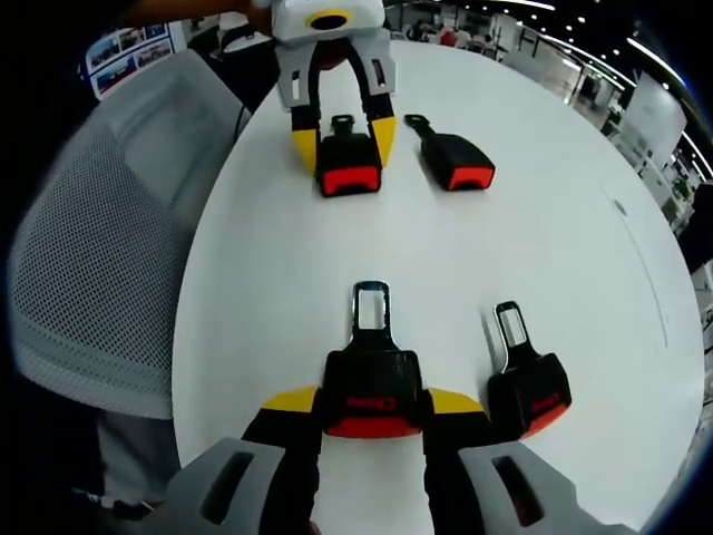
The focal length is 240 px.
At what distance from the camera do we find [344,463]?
0.349 feet

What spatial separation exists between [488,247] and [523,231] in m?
0.050

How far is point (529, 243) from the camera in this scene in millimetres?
172

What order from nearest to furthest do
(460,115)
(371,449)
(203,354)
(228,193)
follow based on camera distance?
(371,449) < (203,354) < (228,193) < (460,115)

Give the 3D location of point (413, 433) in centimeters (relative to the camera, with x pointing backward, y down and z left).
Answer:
(-9.6, 7.6, -2.4)

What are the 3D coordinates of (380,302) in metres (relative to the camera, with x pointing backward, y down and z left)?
(-0.151, 0.017, -0.011)

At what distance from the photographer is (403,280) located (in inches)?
6.24

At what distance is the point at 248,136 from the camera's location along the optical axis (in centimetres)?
26.2

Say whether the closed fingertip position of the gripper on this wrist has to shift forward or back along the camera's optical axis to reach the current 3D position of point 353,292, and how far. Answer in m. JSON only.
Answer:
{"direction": "forward", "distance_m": 0.027}

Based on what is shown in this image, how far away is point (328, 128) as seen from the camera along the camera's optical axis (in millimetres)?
253

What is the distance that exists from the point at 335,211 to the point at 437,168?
10.1 centimetres

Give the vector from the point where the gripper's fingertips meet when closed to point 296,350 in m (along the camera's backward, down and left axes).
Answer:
(-0.013, -0.016, 0.046)

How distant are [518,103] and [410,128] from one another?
0.405m

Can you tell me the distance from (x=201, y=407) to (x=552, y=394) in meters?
0.223

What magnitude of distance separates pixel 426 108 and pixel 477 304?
0.307 meters

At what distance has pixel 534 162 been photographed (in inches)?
9.13

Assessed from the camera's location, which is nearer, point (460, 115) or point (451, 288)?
point (451, 288)

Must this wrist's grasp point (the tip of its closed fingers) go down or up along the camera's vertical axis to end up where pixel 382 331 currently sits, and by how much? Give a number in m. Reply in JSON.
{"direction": "up", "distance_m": 0.029}

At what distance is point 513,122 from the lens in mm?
290

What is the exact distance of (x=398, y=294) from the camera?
0.504ft

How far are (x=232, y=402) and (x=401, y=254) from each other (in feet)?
0.513

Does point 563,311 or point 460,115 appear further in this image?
point 460,115

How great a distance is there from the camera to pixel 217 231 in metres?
0.183

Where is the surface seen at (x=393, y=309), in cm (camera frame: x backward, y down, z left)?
(-15.0, 2.1, -1.9)

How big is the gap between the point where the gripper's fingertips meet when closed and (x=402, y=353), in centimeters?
2.8

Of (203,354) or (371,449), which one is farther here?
(203,354)

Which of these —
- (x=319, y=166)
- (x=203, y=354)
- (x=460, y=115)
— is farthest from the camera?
(x=460, y=115)
